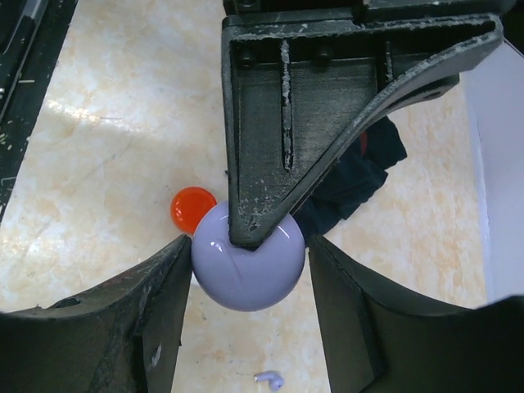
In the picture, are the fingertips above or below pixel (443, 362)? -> above
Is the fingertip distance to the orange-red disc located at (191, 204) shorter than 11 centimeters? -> no
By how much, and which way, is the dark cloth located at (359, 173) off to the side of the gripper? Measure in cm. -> right by 12.1 centimeters
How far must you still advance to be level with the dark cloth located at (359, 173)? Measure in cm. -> about 18.9 centimeters
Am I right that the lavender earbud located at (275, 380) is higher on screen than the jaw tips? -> no
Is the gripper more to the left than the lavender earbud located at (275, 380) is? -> yes
